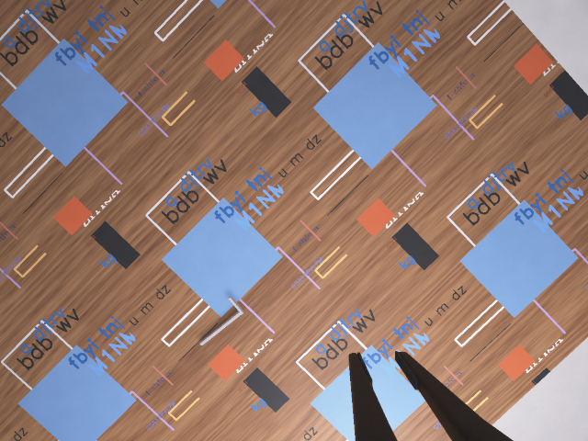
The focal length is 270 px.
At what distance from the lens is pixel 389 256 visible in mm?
261

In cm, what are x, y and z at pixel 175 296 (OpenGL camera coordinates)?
(-11.3, -7.2, -26.1)

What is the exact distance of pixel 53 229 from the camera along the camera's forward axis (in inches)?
10.08

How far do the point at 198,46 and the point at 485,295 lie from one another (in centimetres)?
35.5

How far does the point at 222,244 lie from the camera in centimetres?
25.8

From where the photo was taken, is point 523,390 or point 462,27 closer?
point 462,27

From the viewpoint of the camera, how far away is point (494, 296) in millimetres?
264

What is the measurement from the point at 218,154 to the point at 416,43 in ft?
0.682

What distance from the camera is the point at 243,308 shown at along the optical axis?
26.2cm

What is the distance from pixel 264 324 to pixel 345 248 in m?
0.107

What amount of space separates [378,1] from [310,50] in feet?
0.247

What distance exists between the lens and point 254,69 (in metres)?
0.249

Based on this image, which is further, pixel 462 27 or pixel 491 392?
pixel 491 392

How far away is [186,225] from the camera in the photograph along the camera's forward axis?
25.7cm

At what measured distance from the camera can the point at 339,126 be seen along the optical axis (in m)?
0.253

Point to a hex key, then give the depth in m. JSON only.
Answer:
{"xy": [226, 322], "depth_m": 0.259}

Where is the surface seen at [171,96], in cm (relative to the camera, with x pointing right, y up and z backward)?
(-11.2, 11.4, -25.0)
